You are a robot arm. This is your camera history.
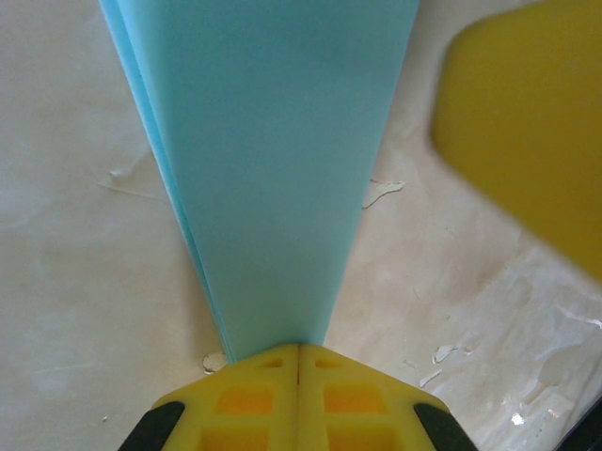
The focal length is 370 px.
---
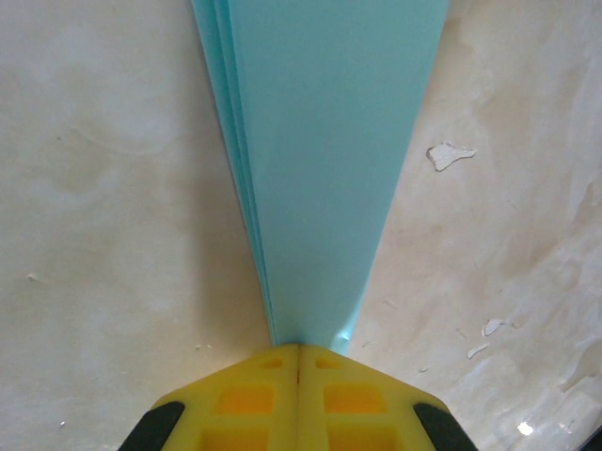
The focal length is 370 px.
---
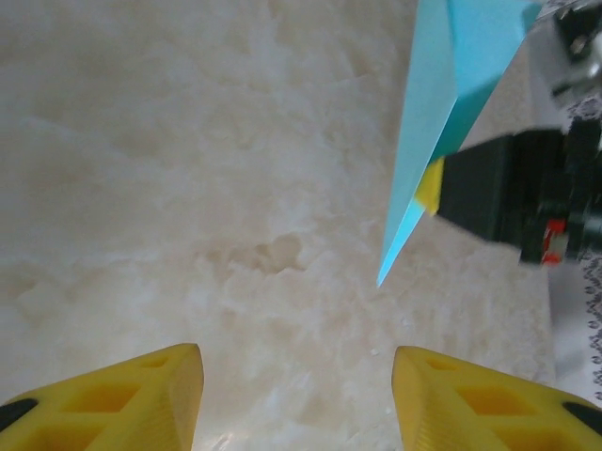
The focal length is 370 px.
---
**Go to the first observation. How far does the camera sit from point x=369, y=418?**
around 2.4 inches

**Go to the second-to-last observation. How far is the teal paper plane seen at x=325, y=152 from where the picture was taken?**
around 3.1 inches

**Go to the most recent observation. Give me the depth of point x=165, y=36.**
around 8.6 inches

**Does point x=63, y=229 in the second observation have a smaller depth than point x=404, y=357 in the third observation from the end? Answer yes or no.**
yes

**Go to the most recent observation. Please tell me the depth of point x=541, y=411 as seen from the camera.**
around 2.4 inches

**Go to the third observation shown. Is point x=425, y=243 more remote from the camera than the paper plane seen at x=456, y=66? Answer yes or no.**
yes

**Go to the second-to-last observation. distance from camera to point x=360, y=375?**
around 2.9 inches

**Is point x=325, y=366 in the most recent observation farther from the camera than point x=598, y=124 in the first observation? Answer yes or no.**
yes

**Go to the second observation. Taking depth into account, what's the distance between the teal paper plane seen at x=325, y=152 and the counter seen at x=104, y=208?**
around 1.7 inches

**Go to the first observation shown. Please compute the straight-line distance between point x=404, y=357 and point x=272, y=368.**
around 2.2 inches

